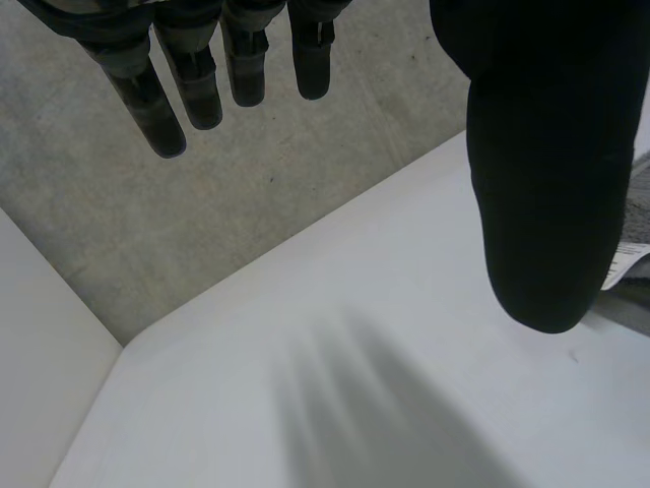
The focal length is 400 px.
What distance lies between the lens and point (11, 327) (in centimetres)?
45.9

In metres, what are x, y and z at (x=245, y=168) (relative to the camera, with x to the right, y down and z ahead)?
(-0.131, -0.128, 0.646)

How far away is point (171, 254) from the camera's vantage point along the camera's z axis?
654 mm

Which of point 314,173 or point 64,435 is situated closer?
point 64,435

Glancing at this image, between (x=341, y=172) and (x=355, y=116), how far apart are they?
95 millimetres

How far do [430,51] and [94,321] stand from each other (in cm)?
70.2

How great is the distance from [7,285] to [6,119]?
0.799 ft

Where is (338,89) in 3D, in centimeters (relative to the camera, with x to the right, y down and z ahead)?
(2.1, -25.7, 64.9)

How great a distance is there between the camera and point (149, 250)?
64.5cm

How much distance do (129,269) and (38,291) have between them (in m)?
0.131

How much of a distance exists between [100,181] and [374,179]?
43.9 cm

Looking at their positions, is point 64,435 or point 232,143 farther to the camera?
point 232,143

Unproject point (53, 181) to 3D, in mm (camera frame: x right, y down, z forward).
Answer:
(-408, -99, 591)

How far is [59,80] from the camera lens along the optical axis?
0.562 meters

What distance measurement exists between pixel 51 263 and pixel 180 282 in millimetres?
193

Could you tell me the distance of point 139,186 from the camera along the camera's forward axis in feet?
2.029

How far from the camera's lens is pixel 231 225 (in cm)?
66.4

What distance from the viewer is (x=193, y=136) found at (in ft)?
2.028

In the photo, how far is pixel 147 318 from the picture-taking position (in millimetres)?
672

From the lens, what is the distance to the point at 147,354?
1.842ft
